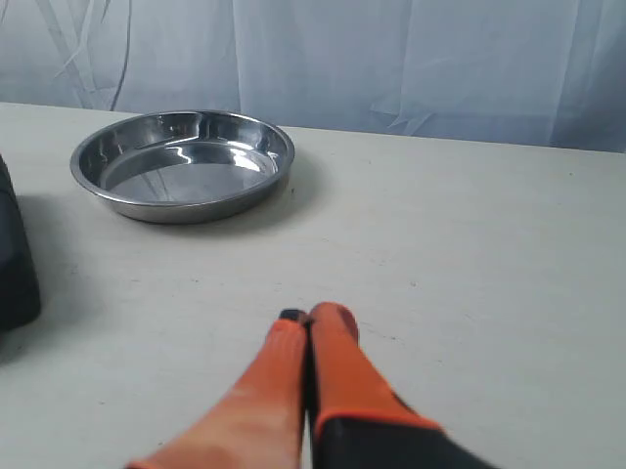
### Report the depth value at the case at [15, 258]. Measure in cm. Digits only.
34.0

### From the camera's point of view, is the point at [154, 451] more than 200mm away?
yes

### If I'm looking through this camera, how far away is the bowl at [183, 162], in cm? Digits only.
57.6

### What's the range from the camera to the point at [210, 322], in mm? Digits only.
360

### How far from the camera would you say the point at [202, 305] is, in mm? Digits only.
375

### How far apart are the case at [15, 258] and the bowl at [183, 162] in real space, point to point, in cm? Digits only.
25.9

